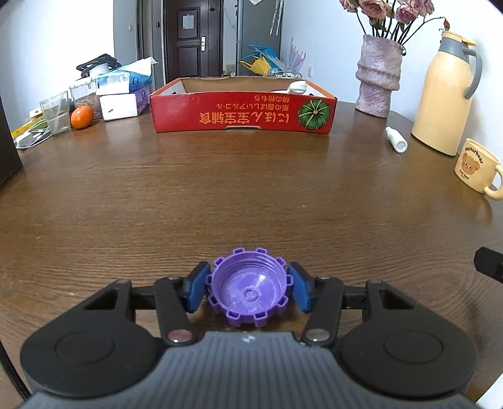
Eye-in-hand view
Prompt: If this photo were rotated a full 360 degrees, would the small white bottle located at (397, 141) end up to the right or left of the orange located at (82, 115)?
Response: right

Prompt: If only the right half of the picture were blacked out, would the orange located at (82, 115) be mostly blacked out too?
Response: no

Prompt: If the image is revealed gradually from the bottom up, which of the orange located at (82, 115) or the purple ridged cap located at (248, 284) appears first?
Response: the purple ridged cap

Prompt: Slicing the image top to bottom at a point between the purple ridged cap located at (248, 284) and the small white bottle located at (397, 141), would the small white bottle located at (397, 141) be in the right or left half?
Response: right

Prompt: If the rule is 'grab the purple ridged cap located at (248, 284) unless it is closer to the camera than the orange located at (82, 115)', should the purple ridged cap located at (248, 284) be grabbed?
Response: no

